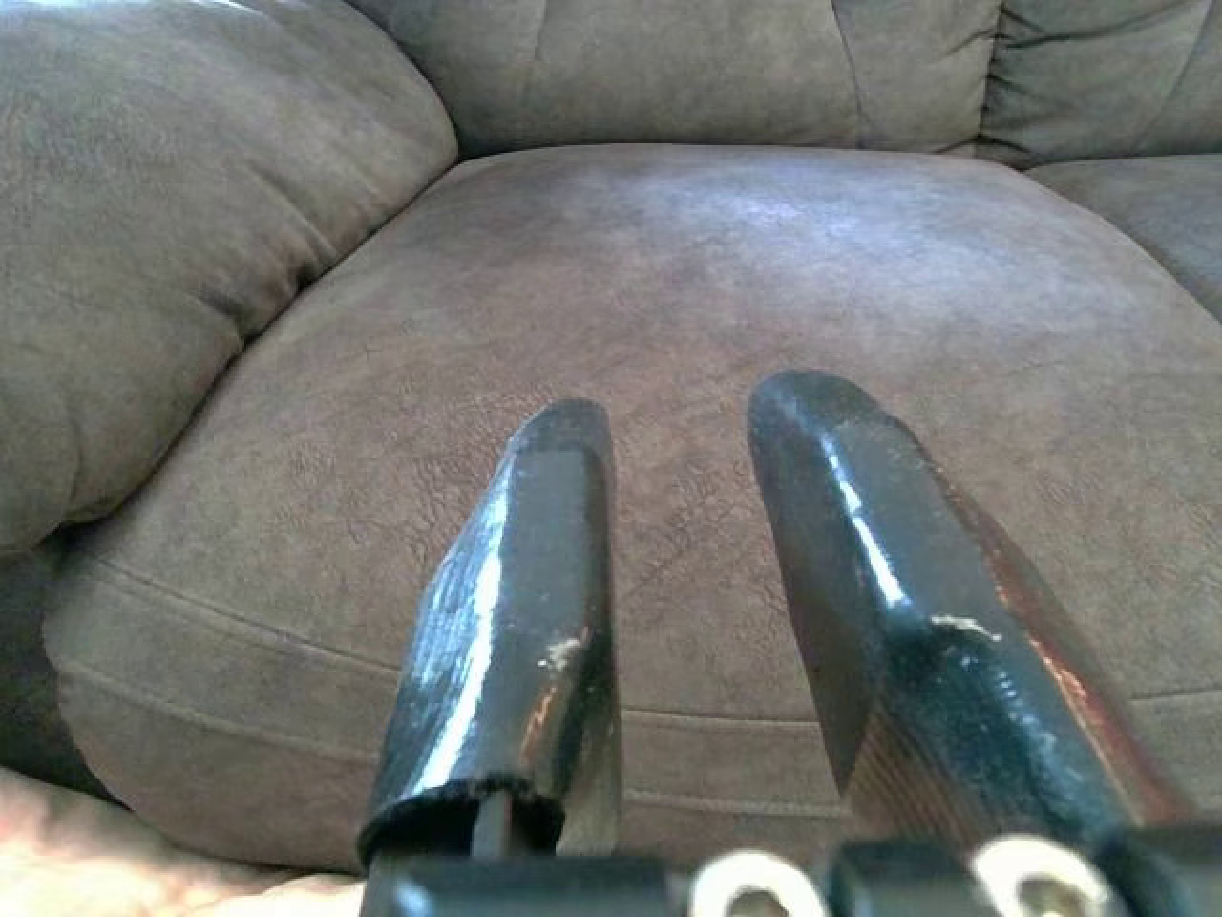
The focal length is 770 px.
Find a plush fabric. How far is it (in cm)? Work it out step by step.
Location: (871, 75)
Edges: (428, 77), (984, 77)
Apparent size = 984 - 428 = 556 px
Actual size ≈ 45.8 cm
Distance from the camera = focal length * actual size / apparent size = 770 * 45.8 / 556 = 63.4 cm
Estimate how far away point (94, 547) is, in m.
0.29
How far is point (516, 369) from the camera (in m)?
0.33
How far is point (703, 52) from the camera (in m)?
0.61
